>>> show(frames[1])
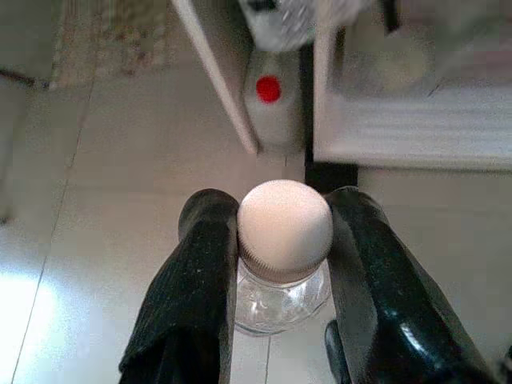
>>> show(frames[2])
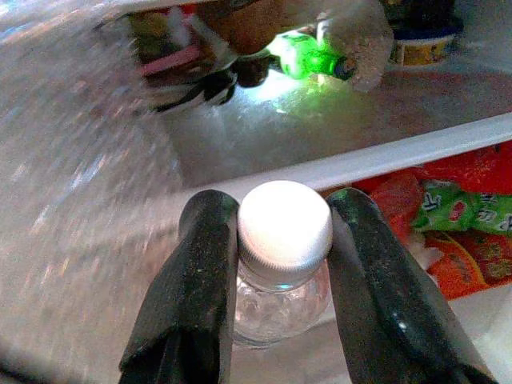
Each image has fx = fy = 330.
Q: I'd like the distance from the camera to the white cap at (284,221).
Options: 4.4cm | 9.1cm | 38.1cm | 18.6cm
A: 9.1cm
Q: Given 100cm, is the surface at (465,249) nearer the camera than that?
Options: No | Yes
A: Yes
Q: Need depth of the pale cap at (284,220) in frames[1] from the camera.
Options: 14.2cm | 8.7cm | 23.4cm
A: 8.7cm
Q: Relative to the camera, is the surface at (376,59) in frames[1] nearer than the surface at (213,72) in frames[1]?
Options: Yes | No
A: No
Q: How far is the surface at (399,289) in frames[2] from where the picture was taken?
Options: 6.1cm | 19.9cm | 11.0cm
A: 6.1cm
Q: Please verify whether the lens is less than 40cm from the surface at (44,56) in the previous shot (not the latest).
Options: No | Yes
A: No
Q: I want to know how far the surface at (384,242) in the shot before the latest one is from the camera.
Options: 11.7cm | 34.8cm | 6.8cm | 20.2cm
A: 6.8cm
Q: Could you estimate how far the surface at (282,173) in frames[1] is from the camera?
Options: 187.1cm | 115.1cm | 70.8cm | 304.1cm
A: 70.8cm
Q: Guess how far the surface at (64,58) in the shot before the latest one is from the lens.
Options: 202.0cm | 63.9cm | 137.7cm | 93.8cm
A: 93.8cm
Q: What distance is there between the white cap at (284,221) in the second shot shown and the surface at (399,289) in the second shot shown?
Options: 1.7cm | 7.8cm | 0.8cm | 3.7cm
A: 3.7cm
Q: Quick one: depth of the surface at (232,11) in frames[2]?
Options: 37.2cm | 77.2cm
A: 37.2cm
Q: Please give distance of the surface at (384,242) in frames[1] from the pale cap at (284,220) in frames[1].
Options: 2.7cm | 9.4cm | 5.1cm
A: 2.7cm
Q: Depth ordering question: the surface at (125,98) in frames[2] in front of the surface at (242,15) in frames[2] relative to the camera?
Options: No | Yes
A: Yes
